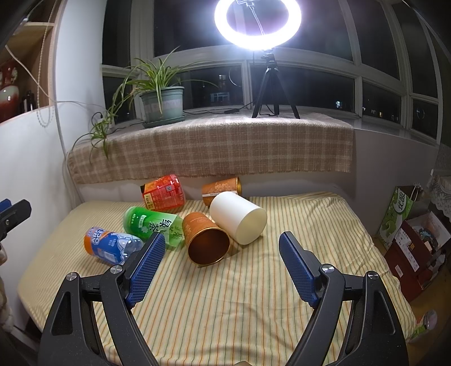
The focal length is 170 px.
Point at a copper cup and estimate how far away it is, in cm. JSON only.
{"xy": [206, 239], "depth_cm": 30.3}
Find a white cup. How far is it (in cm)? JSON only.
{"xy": [238, 221], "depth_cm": 27.7}
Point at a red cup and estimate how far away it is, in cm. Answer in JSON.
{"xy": [163, 194], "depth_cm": 38.1}
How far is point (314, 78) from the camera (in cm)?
90.6
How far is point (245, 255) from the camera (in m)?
0.286
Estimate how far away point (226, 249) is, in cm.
28.1
